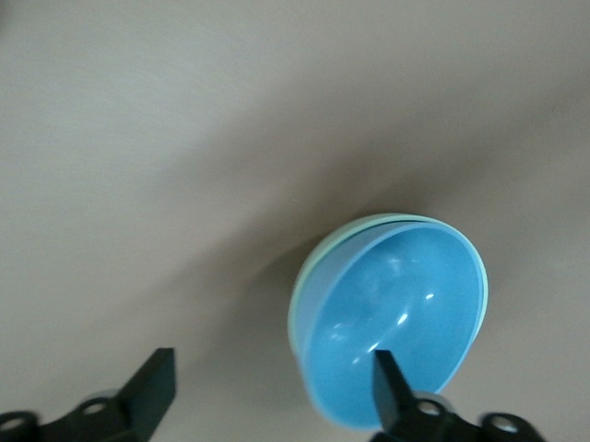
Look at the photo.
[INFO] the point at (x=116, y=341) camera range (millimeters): 270
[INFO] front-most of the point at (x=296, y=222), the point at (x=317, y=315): point at (x=317, y=315)
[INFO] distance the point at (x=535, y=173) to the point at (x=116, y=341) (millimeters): 354
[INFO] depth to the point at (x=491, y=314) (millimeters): 319
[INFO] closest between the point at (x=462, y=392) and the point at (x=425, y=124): point at (x=425, y=124)
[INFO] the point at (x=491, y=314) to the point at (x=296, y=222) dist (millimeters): 201
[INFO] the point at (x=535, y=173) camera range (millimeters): 285
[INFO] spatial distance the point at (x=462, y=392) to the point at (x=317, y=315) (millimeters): 223
